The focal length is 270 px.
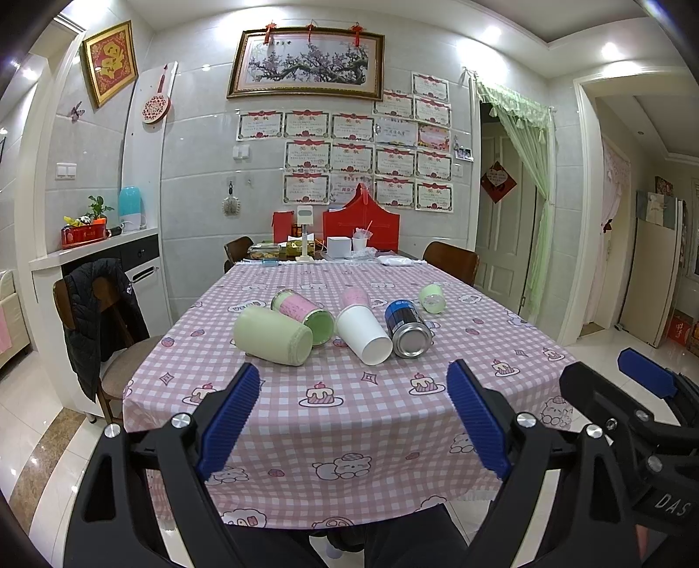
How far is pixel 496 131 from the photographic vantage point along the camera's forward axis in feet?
6.799

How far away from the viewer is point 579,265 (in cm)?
166.1

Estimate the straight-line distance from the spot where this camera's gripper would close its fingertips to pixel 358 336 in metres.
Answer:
0.276

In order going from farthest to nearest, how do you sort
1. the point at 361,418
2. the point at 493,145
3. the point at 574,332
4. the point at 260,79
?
the point at 493,145 > the point at 574,332 > the point at 260,79 > the point at 361,418

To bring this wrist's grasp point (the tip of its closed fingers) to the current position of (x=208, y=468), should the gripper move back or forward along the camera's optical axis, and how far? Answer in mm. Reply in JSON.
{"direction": "back", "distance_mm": 70}

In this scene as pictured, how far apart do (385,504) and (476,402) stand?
384mm

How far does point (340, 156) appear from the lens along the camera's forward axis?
1.483 meters

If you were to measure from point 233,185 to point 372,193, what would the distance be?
857 millimetres

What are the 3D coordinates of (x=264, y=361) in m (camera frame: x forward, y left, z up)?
(0.398, 0.138, -0.109)

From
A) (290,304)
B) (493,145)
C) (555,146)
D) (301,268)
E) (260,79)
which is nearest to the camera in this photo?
(290,304)

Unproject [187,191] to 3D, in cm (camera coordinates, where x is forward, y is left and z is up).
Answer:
(137.1, 103.2, 63.0)

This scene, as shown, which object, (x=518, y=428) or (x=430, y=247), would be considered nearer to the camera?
(x=518, y=428)

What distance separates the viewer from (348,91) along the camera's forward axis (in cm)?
133.3

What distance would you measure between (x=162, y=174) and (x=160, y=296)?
0.798 m

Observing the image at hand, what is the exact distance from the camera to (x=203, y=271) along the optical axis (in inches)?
60.72

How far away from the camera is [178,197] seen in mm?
1369

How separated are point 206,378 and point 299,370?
0.142 m

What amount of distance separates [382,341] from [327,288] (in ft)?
1.354

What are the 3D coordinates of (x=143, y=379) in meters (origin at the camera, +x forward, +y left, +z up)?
(0.301, 0.315, -0.132)

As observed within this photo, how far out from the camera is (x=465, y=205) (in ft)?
5.617

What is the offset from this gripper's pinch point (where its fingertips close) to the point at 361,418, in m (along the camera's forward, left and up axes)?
(0.163, -0.012, -0.115)

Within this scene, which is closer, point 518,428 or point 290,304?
point 518,428

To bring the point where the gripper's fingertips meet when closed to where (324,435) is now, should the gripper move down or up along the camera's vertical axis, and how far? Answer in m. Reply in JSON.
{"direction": "down", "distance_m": 0.136}

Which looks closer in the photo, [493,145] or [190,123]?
[190,123]

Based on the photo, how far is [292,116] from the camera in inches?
53.20

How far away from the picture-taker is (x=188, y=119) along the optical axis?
3.983 feet

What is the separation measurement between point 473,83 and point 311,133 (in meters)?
1.296
